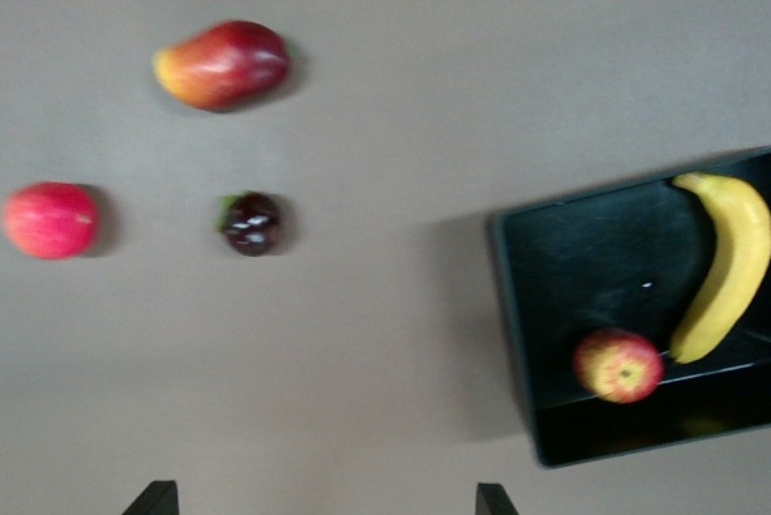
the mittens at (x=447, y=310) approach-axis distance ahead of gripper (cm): not in view
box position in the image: (x=550, y=432)
